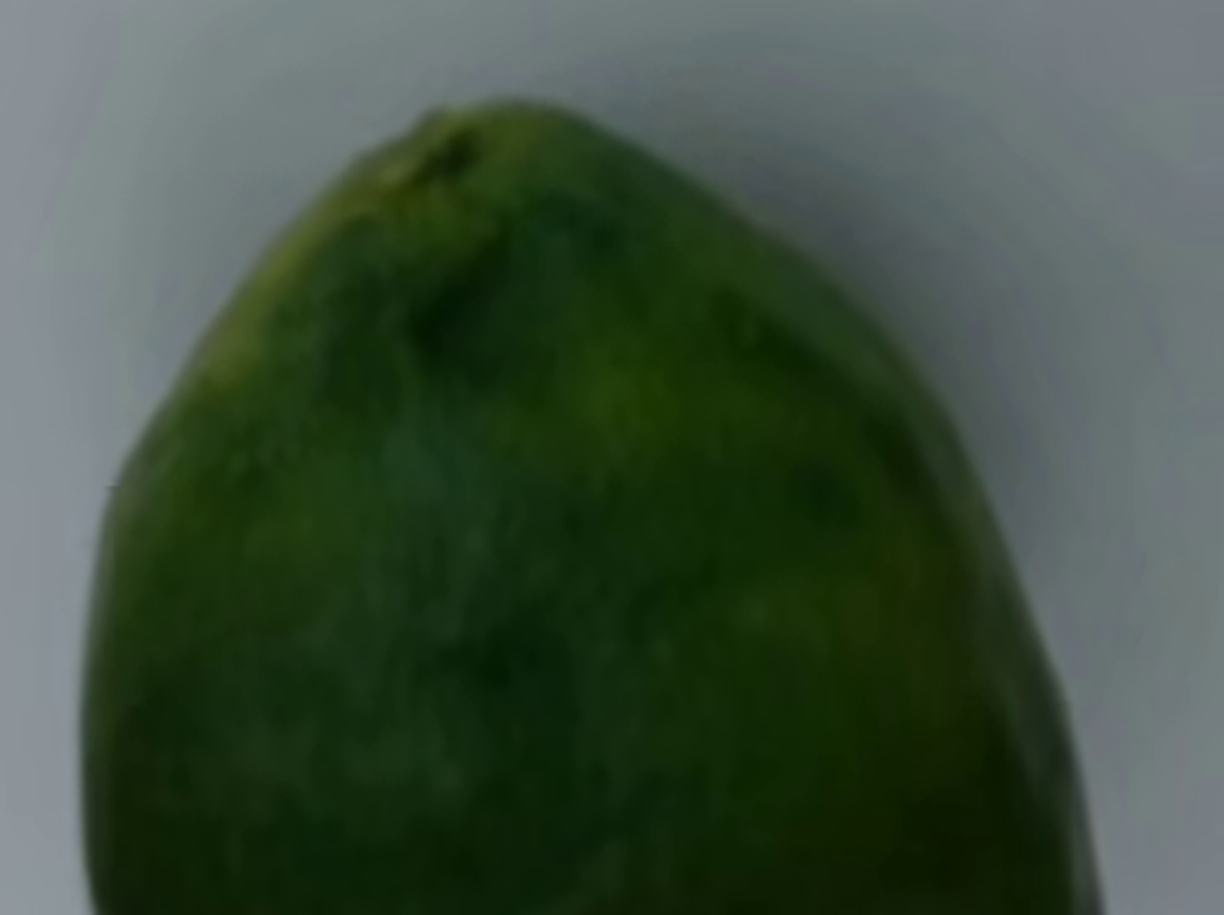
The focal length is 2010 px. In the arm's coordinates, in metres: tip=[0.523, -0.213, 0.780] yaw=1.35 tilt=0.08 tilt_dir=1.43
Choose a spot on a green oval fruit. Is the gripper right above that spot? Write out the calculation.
Green oval fruit: pixel (585, 588)
Where the gripper would land: (627, 748)
Gap right in the picture ≈ -0.004 m
Gap up in the picture ≈ 0.019 m
Picture right, in the arm's axes = (cos(yaw), sin(yaw)) = (cos(1.35), sin(1.35)) = (0.219, 0.976)
Picture up, in the arm's axes = (-sin(yaw), cos(yaw)) = (-0.976, 0.219)
Move = gap right × picture right + gap up × picture up = -0.004 × (0.219, 0.976) + 0.019 × (-0.976, 0.219) = (-0.019, 0.000) m
Target = tip + move = (0.523, -0.213) + (-0.019, 0.000) = (0.504, -0.213) m
Distance to move = √((-0.019)² + 0.000²) = 0.019 m
Lined up (within 0.02 m)? 0.019 < 0.02, so yes
